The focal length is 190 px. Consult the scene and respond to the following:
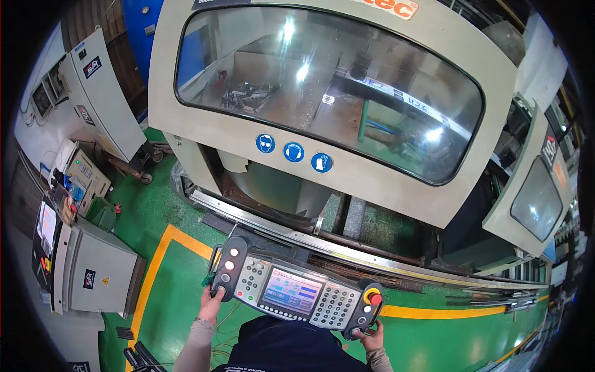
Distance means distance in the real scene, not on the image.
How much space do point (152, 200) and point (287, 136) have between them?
2.00 m

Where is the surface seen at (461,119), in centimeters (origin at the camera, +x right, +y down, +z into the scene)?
(150.9, -64.9, 125.1)

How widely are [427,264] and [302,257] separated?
90.9 centimetres

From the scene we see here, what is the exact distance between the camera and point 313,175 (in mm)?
424

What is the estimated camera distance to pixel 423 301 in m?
1.39

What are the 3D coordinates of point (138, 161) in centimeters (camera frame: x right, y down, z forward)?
(-167.3, -26.4, 139.8)

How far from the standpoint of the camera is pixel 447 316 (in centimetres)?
121.8

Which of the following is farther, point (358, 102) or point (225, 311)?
point (225, 311)

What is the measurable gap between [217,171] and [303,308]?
37.50 inches

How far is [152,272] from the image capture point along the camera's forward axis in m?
1.25

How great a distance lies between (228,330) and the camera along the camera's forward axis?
115.9 cm

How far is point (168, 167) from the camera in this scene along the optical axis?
5.930 ft

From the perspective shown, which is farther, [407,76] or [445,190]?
[407,76]

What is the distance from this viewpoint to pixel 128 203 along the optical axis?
1.55m

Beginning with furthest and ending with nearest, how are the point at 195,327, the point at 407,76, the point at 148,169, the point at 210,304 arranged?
1. the point at 407,76
2. the point at 148,169
3. the point at 210,304
4. the point at 195,327

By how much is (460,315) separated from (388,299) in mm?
1139

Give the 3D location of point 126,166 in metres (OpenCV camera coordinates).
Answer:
(-1.964, -0.235, 1.444)

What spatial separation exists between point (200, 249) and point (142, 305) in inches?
40.15

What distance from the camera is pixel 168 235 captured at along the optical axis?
1433 millimetres

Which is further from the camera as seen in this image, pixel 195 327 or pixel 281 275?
pixel 281 275

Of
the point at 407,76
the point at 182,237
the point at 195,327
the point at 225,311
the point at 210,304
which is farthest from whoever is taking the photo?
the point at 407,76

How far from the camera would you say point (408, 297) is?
1376 millimetres

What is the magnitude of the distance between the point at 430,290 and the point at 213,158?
2269mm
